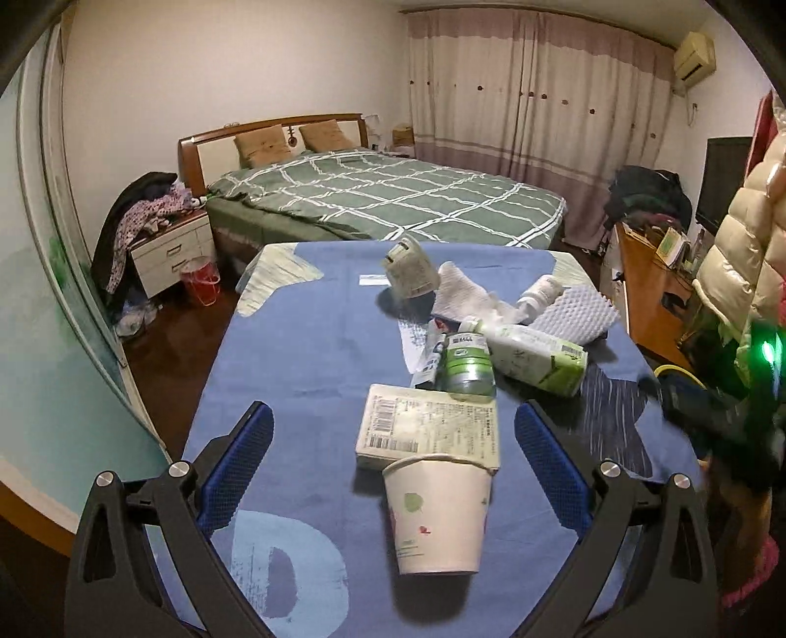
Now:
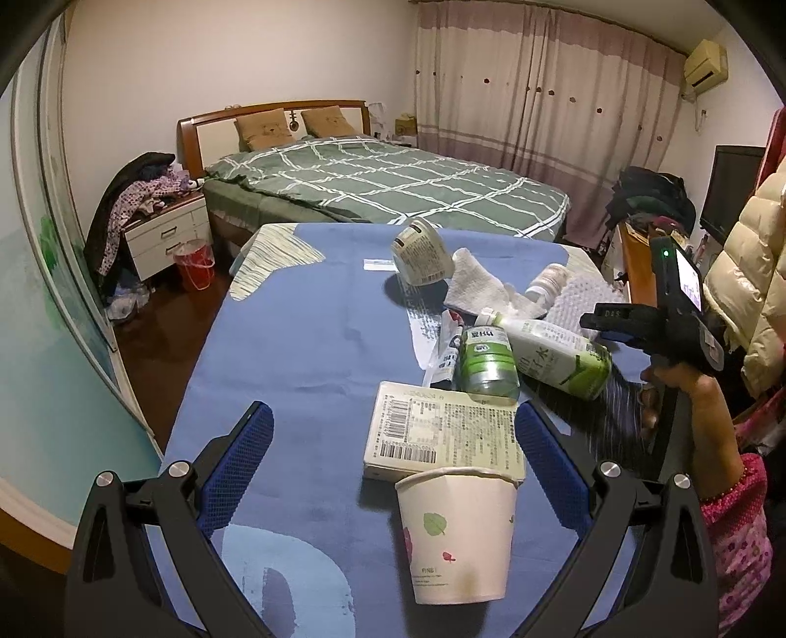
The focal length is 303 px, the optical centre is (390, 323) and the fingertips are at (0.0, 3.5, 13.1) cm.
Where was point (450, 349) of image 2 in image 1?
[433, 354]
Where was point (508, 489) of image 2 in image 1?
[480, 474]
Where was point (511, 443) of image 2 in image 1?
[487, 436]
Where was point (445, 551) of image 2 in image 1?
[421, 525]
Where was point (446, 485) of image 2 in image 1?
[423, 468]
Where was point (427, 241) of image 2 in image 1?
[414, 257]
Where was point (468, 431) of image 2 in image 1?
[447, 425]
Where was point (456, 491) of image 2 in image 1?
[431, 474]
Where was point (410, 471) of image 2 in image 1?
[394, 459]
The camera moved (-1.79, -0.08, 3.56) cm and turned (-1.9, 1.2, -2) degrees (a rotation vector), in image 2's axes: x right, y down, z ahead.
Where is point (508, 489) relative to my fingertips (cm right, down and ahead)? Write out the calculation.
In image 1: (480, 474)
Lens distortion: too large to triangulate
Depth by eye ≈ 16.0 cm
Right of the camera ≈ 7.5 cm
Down from the camera ≈ 10.5 cm
From the fingertips = (right, down, depth) − fingertips = (7.5, 10.5, 16.0) − (0.0, 3.5, 13.1) = (7.5, 7.0, 2.9) cm
If I closed now, would that point be between the fingertips? no
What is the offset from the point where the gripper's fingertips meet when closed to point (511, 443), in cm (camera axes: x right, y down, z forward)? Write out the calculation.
In image 1: (487, 436)
Lens distortion: too large to triangulate
Depth by eye ≈ 20.1 cm
Right of the camera ≈ 9.1 cm
Down from the camera ≈ 9.0 cm
From the fingertips = (right, down, depth) − fingertips = (9.1, 9.0, 20.1) − (0.0, 3.5, 13.1) = (9.1, 5.5, 7.0) cm
If I closed now, would that point be between the fingertips? no
